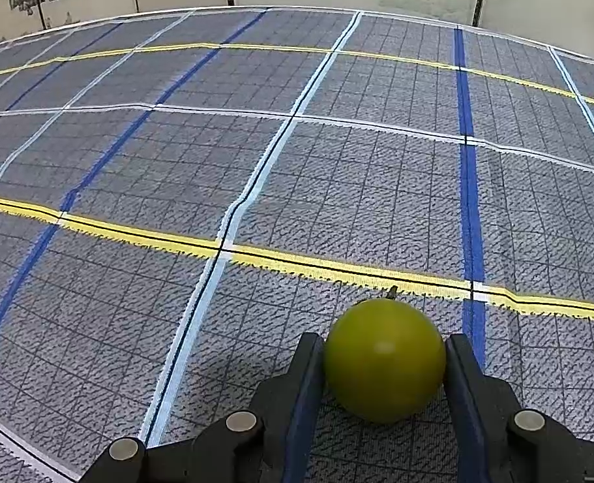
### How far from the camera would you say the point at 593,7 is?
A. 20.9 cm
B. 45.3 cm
B

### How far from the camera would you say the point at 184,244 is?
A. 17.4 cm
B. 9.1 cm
A

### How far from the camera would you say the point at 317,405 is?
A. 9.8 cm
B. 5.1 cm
A

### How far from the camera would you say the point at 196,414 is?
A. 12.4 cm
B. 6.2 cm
A

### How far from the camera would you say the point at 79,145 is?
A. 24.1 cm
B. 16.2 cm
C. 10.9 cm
A

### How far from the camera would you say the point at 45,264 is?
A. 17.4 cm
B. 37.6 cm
A

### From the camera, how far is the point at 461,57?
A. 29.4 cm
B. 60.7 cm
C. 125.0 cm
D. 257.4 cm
A

